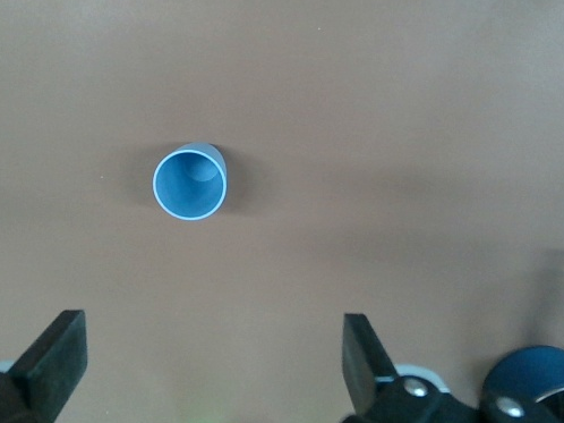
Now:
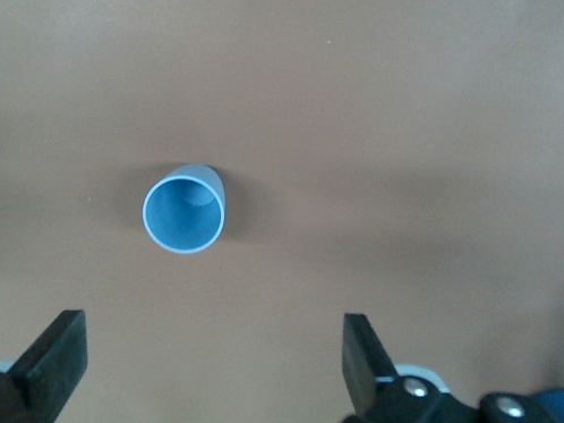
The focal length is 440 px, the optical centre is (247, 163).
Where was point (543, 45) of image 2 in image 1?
[514, 29]
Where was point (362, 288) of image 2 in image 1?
[354, 256]
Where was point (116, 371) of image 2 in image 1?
[128, 336]
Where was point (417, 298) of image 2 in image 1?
[404, 264]
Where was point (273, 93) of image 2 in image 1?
[269, 76]
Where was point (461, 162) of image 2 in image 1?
[442, 137]
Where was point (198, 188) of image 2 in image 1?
[203, 163]
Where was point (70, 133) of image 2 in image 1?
[84, 116]
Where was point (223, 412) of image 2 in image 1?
[228, 373]
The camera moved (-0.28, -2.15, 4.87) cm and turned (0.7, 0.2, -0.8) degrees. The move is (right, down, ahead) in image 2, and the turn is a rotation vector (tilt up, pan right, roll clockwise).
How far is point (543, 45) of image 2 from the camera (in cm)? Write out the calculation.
Match in image 1: (514, 29)
Lens distortion: small
Corrected for the turn = (514, 29) rotated by (-0.7, -0.2, 0.8) degrees = (513, 39)
Shift in x = 513 - 543 = -30 px
Pixels from centre = 513 - 247 = 266 px
Depth = (focal length * move right - pixels from centre * move ahead) / shift = (440 * (-0.28) - 266 * 4.87) / (-30) = (-123.2 - 1295.42) / (-30) = -1418.62 / (-30) = 47.3 cm
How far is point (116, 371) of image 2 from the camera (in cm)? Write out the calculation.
Match in image 1: (128, 336)
Lens distortion: small
Corrected for the turn = (128, 336) rotated by (-0.7, -0.2, 0.8) degrees = (123, 341)
Shift in y = 341 - 371 = -30 px
Pixels from centre = 341 - 163 = 178 px
Depth = (focal length * move down - pixels from centre * move ahead) / shift = (440 * (-2.15) - 178 * 4.87) / (-30) = (-946 - 866.86) / (-30) = -1812.86 / (-30) = 60.4 cm
